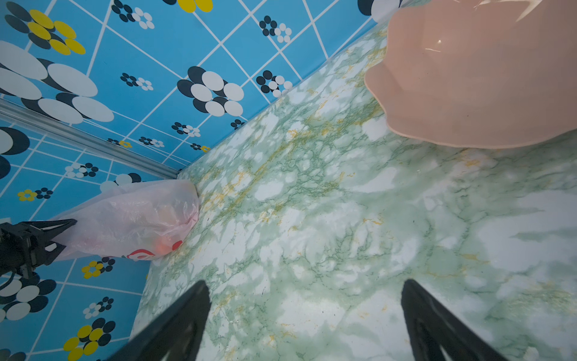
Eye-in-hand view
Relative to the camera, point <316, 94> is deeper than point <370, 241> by 180 mm.
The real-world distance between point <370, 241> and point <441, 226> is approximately 81 mm.
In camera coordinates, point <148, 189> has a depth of 550 mm.
